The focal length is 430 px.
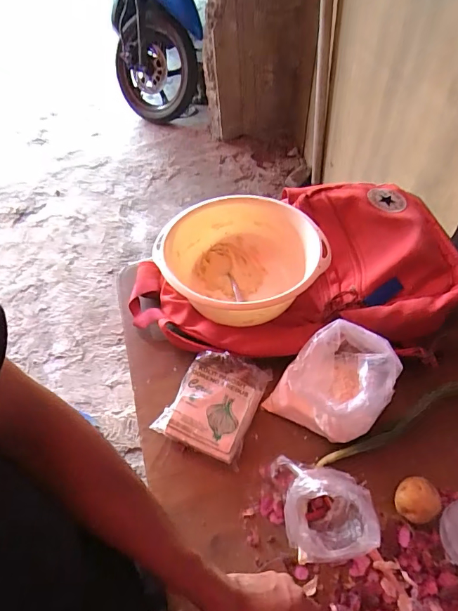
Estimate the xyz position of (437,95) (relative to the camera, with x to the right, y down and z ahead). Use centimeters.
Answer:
(52.9, -53.1, 108.5)

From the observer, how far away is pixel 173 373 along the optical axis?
0.684 meters

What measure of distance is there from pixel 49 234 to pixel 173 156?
69.4 centimetres

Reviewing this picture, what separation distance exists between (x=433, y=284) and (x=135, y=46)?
7.126 ft

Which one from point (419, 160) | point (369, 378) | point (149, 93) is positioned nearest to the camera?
point (369, 378)

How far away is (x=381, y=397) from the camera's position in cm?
52.0

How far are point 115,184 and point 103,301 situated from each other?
0.676m

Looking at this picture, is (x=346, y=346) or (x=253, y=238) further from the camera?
(x=253, y=238)

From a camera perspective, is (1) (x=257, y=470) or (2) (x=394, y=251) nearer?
(1) (x=257, y=470)

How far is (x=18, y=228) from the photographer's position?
1967 mm

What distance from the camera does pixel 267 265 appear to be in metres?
0.756

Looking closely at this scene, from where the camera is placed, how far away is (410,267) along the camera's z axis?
68.3cm

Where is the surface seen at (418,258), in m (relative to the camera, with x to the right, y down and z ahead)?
(0.304, -0.075, 0.687)

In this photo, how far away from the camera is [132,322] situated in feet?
2.359

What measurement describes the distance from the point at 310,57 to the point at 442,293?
4.852 ft

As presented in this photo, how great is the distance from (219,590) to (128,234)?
5.333 ft

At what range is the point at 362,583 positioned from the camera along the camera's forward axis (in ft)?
1.679

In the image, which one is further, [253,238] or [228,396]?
[253,238]

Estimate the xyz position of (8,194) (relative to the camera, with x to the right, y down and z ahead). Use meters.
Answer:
(-1.051, -0.529, 2.037)

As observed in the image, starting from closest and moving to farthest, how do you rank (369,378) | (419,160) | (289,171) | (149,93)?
(369,378)
(419,160)
(289,171)
(149,93)

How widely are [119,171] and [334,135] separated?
1.003m

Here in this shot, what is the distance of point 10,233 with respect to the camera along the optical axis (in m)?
1.974

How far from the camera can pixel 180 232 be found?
711mm
